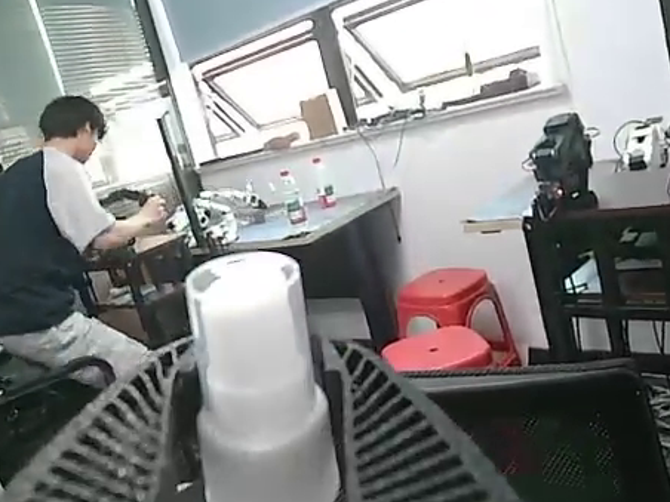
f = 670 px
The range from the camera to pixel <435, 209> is 247.5 cm.
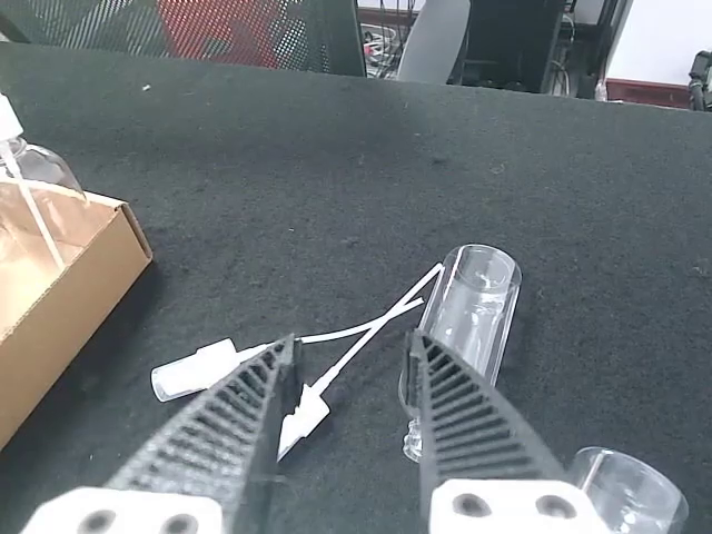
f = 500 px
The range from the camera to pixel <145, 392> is 28.2 cm.
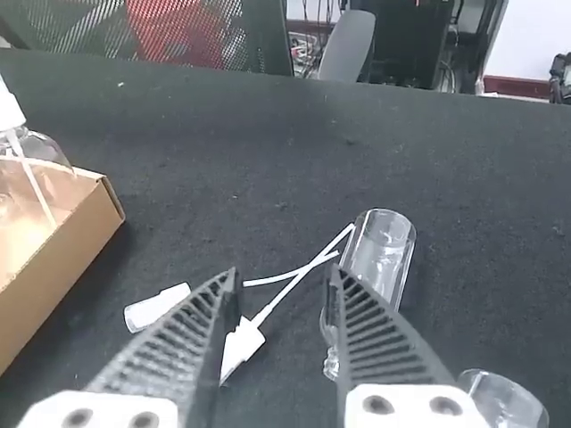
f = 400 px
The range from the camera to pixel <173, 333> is 10.0 cm.
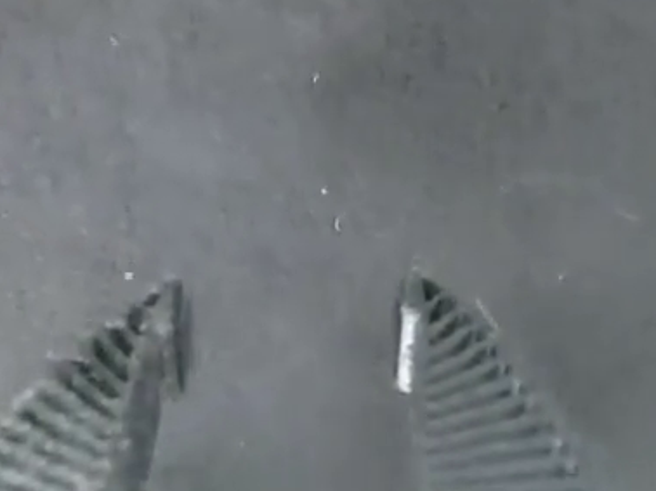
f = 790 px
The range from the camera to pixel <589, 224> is 18.2 cm.
